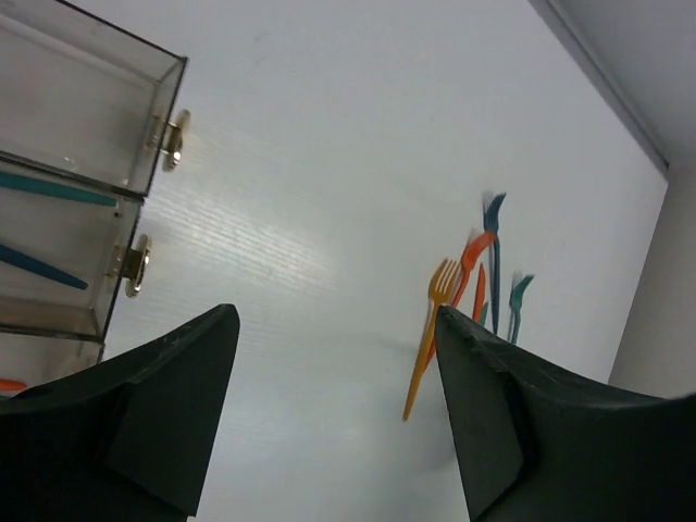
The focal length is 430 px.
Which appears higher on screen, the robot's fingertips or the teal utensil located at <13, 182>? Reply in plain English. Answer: The teal utensil located at <13, 182> is higher in the image.
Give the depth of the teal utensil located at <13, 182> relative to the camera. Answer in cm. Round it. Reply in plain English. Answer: 24 centimeters from the camera.
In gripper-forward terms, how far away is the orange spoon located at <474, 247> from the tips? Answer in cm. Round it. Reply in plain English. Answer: 23 centimeters ahead.
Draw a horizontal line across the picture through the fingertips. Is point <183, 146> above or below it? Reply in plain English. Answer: Point <183, 146> appears above the fingertips in the picture.
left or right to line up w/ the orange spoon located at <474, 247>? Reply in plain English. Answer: For the orange spoon located at <474, 247>, it's right.
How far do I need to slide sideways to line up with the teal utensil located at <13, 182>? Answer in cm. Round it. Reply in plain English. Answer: Maybe 19 centimeters to the left.
